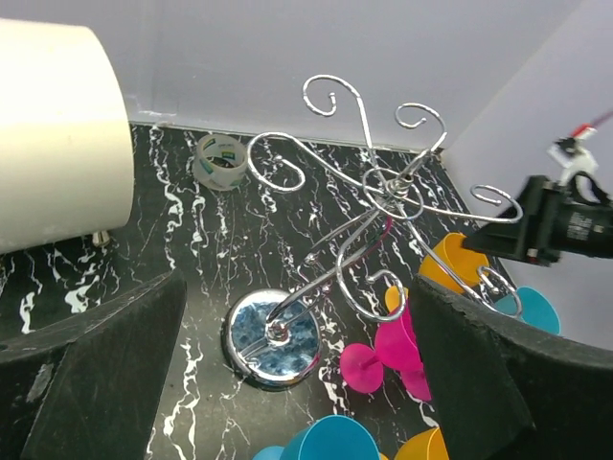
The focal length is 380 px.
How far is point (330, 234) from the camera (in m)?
0.649
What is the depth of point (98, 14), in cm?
55.3
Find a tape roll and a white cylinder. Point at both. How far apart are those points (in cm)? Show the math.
Tape roll: pixel (217, 170), depth ≈ 63.1 cm
White cylinder: pixel (67, 160), depth ≈ 35.5 cm
Difference across the image ≈ 9.2 cm
Depth difference = 63.1 - 35.5 = 27.6 cm
Straight-line distance = sqrt(difference across the image^2 + depth difference^2) = sqrt(9.2^2 + 27.6^2) = 29.1 cm
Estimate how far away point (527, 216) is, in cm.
43.0
